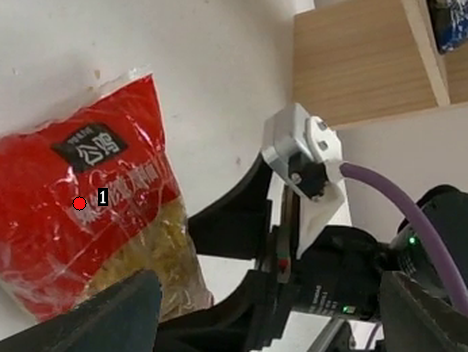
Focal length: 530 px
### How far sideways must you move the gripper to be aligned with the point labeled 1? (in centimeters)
12.0 left

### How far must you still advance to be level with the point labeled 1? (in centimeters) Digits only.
11.9

